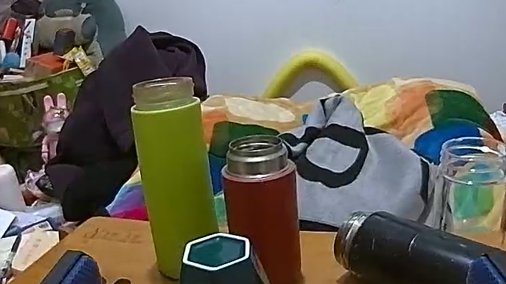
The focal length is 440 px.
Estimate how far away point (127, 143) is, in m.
1.051
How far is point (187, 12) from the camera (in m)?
1.931
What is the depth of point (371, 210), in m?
0.596
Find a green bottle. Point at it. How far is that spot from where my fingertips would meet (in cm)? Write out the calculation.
Where the fingertips would meet: pixel (284, 255), depth ~ 12.9 cm
Green bottle: pixel (166, 107), depth ~ 35.4 cm
Ahead = object depth - fingertip depth = 35.4 - 12.9 = 22.5 cm
Right of the fingertips ~ -9.5 cm
Down from the fingertips ~ -5.9 cm
Straight-line distance = sqrt(ahead**2 + right**2 + down**2) = sqrt(22.5**2 + (-9.5)**2 + (-5.9)**2) = 25.1 cm
